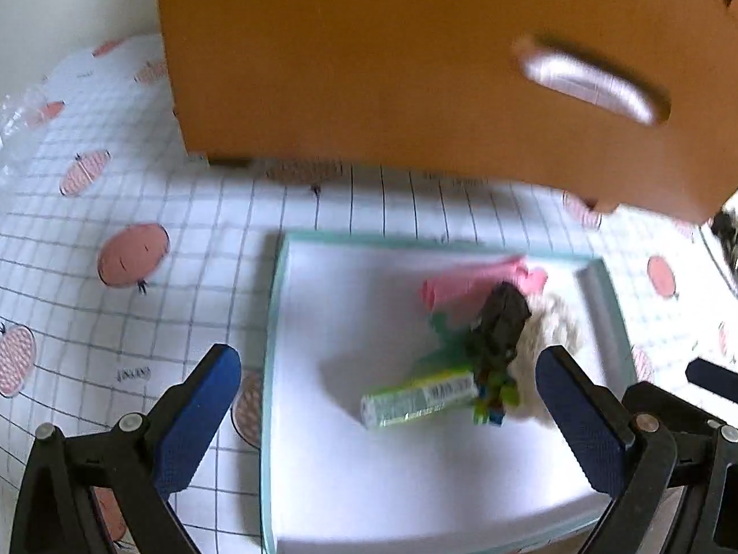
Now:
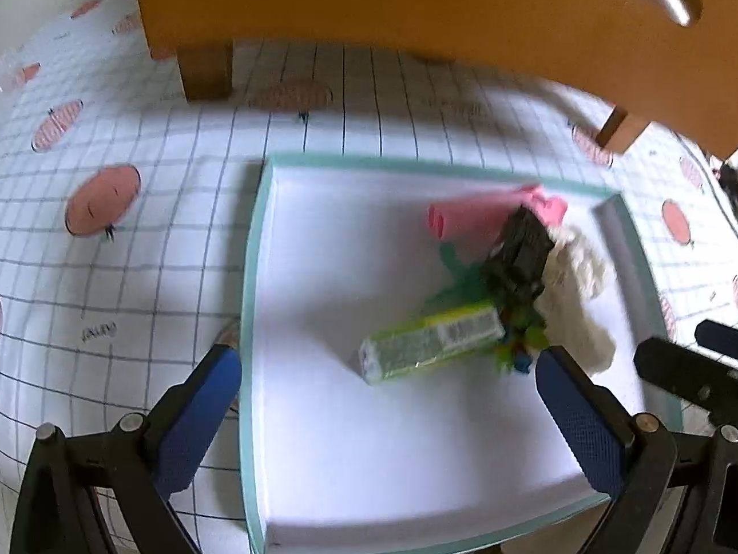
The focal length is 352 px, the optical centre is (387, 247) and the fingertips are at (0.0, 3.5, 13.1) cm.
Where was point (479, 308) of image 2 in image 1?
[459, 372]
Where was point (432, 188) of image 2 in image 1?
[427, 262]
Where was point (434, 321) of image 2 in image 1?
[420, 382]
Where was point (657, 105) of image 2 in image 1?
[629, 191]
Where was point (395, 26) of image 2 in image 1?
[394, 147]
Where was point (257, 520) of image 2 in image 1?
[271, 536]
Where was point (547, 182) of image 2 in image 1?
[532, 253]
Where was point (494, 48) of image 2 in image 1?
[480, 163]
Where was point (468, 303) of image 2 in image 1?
[451, 367]
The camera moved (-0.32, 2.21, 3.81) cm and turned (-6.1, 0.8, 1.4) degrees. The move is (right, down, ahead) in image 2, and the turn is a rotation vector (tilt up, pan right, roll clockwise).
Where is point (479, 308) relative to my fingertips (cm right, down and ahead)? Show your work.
Match in image 1: (459, 372)
Lens distortion: too large to triangulate
Estimated depth ≈ 16.1 cm
Right of the camera ≈ 4.4 cm
Down from the camera ≈ 2.9 cm
From the fingertips = (right, down, depth) - fingertips = (4.4, 2.9, 16.1) - (0.0, 3.5, 13.1) = (4.4, -0.6, 3.0) cm
Between the fingers? no
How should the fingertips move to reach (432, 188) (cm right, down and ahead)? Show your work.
Match in image 1: (427, 262)
Lens distortion: small
With the camera's turn undone = (427, 262) rotated by (6.1, -0.8, -1.4) degrees = (422, 224)
Parallax in y = 224 - 188 = 36 px
Pixels from centre = 224 - 247 = -23 px
Depth = (focal length × move down - pixels from centre × move ahead) / parallax = (352 × 2.21 - (-23) × 3.81) / 36 = (777.92 - (-87.63)) / 36 = 865.55 / 36 = 24.0 cm
Right of the camera = (x - centre x) × depth / focal length = (432 - 387) × 24.0 / 352 = 3.1 cm
Down from the camera = (y - centre y) × depth / focal length = (188 - 247) × 24.0 / 352 = -4.0 cm
From the fingertips = (right, down, depth) - fingertips = (3.1, -4.0, 24.0) - (0.0, 3.5, 13.1) = (3.1, -7.5, 10.9) cm
Between the fingers? no
